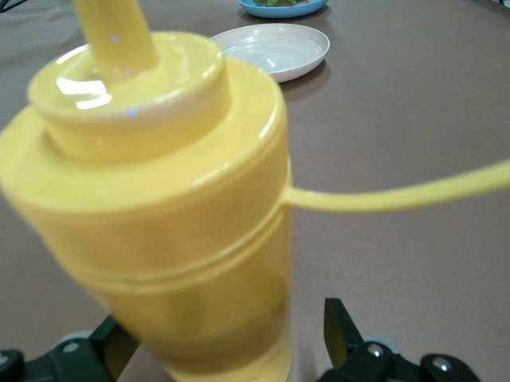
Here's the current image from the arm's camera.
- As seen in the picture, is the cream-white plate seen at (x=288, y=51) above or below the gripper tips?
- above
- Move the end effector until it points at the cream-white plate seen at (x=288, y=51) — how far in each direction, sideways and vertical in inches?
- 2.5in to the right and 9.6in up
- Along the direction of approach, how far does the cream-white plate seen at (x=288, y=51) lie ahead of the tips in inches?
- 13.7in
